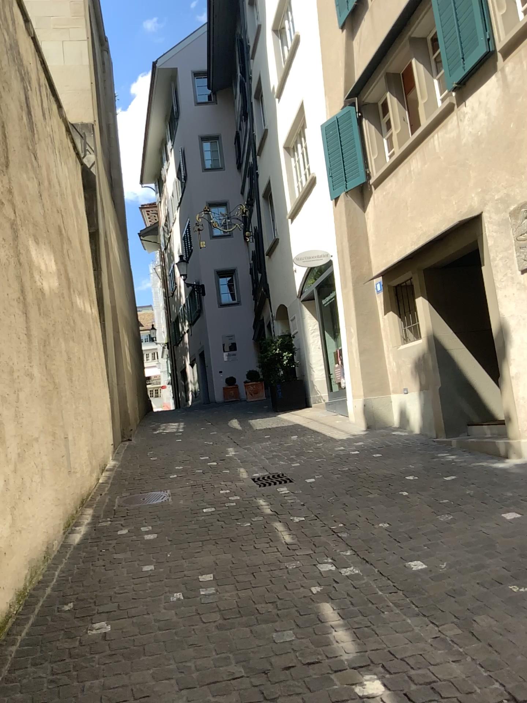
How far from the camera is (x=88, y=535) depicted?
452cm

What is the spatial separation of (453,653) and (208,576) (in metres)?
1.54

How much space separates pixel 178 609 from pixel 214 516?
171cm

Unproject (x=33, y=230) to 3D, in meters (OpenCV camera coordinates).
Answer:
(-1.84, -0.94, 4.65)

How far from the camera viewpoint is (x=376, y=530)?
4223 millimetres

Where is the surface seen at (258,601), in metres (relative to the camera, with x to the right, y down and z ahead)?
(-0.04, 1.38, 3.21)

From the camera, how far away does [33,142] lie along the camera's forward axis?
4.84m

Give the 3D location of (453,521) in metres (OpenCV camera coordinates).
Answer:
(1.35, 1.23, 4.18)

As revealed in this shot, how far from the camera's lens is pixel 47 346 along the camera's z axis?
15.4 feet

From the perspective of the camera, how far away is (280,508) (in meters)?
4.99

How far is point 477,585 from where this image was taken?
10.5 ft

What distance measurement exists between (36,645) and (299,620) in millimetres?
1308

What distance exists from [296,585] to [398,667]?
972 mm

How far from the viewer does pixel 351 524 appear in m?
4.40

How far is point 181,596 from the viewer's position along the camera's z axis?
333cm

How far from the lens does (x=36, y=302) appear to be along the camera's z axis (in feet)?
14.7
